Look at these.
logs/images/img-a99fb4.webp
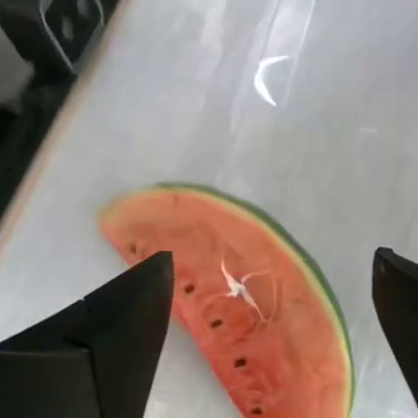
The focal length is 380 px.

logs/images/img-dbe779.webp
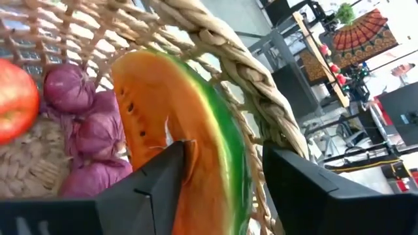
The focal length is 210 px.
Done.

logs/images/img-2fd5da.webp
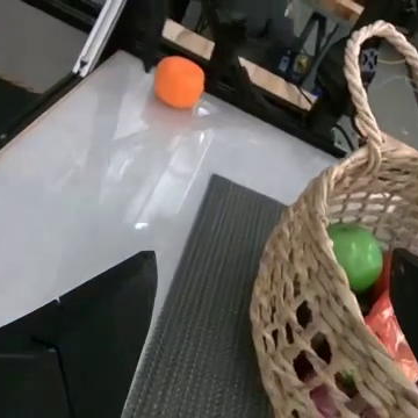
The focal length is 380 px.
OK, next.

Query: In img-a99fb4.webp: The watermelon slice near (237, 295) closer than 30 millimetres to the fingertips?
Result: no
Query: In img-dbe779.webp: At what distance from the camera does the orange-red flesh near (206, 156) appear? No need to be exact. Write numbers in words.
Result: ninety-seven millimetres
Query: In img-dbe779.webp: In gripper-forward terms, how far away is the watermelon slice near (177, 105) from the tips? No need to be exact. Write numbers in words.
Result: five millimetres
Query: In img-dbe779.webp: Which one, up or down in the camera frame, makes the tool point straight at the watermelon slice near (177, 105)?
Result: up
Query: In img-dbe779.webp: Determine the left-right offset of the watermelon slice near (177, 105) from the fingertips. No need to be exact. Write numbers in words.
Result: twenty-five millimetres to the left
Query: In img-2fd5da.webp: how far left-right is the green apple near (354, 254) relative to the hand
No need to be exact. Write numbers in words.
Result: one hundred six millimetres to the right
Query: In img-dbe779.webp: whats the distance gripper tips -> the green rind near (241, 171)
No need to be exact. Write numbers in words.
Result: twelve millimetres
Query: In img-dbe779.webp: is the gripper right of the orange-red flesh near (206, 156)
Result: yes
